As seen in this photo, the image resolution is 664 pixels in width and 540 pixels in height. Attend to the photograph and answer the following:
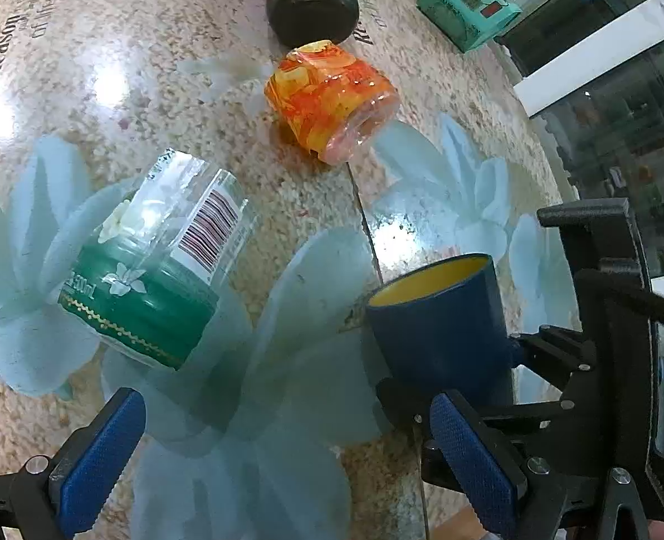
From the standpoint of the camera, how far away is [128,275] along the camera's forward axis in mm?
100

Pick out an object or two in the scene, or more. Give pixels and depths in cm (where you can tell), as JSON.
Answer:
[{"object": "orange jar", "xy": [334, 97], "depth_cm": 16.3}, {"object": "teal box", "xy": [468, 2]}, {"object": "cup", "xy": [440, 336], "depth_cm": 15.2}, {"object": "round floral table", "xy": [78, 91], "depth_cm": 15.6}, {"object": "green-labelled clear bottle", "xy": [167, 264]}]

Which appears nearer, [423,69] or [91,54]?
[91,54]

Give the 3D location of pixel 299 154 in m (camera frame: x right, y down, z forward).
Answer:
(-0.020, -0.075, 0.214)

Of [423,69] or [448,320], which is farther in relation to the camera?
[423,69]

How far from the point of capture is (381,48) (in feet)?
0.915

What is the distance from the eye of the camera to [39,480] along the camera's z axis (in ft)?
0.150

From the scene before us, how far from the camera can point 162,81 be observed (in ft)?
0.600

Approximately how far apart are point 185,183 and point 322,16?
17.3cm

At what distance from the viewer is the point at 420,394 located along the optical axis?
0.523 feet

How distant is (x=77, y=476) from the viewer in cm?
5.3

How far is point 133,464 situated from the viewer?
5.36 inches

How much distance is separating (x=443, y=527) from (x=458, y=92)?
1.352ft

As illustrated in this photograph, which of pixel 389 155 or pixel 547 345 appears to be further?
pixel 389 155

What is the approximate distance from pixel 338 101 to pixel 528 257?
0.253 meters

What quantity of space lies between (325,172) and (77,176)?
0.510ft

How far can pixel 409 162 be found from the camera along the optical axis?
10.04 inches

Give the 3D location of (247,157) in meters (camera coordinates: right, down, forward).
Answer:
(-0.051, -0.070, 0.198)
